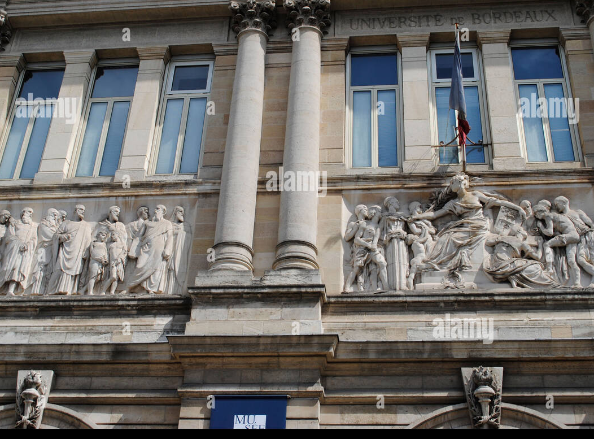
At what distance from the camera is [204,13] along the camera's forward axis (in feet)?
66.9

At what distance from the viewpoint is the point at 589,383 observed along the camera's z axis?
46.7 ft

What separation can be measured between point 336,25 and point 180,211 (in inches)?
235

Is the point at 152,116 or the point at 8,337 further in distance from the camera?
the point at 152,116

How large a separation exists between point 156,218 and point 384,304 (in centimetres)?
494

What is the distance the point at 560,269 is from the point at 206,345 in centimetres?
652

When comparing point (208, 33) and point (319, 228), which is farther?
point (208, 33)

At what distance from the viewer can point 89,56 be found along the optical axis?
66.5ft

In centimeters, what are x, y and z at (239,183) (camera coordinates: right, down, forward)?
(-113, -70, 1698)

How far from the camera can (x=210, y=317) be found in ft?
49.5

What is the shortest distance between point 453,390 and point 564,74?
8.27m

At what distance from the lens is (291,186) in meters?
16.9

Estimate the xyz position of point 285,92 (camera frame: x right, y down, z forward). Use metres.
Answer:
(-0.25, -2.76, 18.87)

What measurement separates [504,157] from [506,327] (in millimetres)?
4073

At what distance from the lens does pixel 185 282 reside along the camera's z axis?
16515 mm

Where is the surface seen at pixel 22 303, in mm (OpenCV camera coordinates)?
(-5082, 1559, 16174)

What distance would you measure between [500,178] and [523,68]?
353cm

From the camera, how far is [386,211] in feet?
55.8

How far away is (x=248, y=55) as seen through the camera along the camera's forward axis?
19.0m

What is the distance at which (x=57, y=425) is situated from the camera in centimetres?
1486
